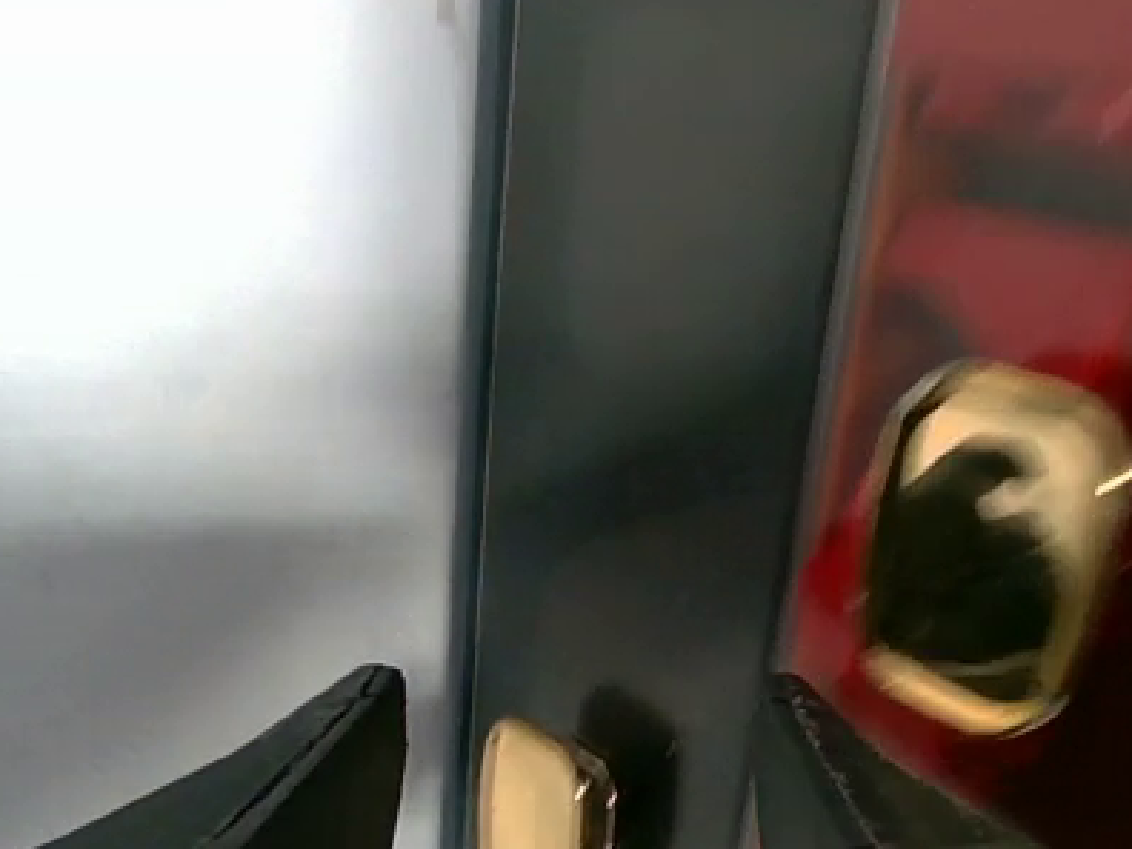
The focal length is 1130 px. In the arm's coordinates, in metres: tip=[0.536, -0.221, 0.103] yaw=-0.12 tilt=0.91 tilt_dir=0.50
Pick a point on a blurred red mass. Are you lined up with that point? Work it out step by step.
Blurred red mass: at (1067, 1)
Spot straight below the gripper: (267, 541)
Error right in the image ≈ 0.045 m
Error up in the image ≈ 0.084 m
Image right, in the arm's axes = (cos(yaw), sin(yaw)) = (cos(-0.12), sin(-0.12)) = (0.993, -0.120)
Image up, in the arm's axes = (-sin(yaw), cos(yaw)) = (0.120, 0.993)
Move = error right × image right + error up × image up = 0.045 × (0.993, -0.120) + 0.084 × (0.120, 0.993) = (0.055, 0.078) m
Goal = tip + move = (0.536, -0.221) + (0.055, 0.078) = (0.591, -0.143) m
Length of the move = √(0.055² + 0.078²) = 0.095 m
Lined up (within 0.02 m)? 0.095 ≥ 0.02, so no
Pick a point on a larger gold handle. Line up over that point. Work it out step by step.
Larger gold handle: at (996, 550)
Spot straight below the gripper: (267, 541)
Error right in the image ≈ 0.027 m
Error up in the image ≈ 0.024 m
Image right, in the arm's axes = (cos(yaw), sin(yaw)) = (cos(-0.12), sin(-0.12)) = (0.993, -0.120)
Image up, in the arm's axes = (-sin(yaw), cos(yaw)) = (0.120, 0.993)
Move = error right × image right + error up × image up = 0.027 × (0.993, -0.120) + 0.024 × (0.120, 0.993) = (0.030, 0.021) m
Goal = tip + move = (0.536, -0.221) + (0.030, 0.021) = (0.566, -0.200) m
Length of the move = √(0.030² + 0.021²) = 0.037 m
Lined up to begin with (within 0.02 m)? 0.037 ≥ 0.02, so no
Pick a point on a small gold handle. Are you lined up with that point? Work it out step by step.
Small gold handle: at (550, 824)
Spot straight below the gripper: (267, 541)
Error right in the image ≈ 0.023 m
Error up in the image ≈ -0.049 m
Image right, in the arm's axes = (cos(yaw), sin(yaw)) = (cos(-0.12), sin(-0.12)) = (0.993, -0.120)
Image up, in the arm's axes = (-sin(yaw), cos(yaw)) = (0.120, 0.993)
Move = error right × image right + error up × image up = 0.023 × (0.993, -0.120) + (-0.049) × (0.120, 0.993) = (0.017, -0.051) m
Goal = tip + move = (0.536, -0.221) + (0.017, -0.051) = (0.553, -0.272) m
Length of the move = √(0.017² + (-0.051)²) = 0.054 m
Lined up (within 0.02 m)? 0.054 ≥ 0.02, so no
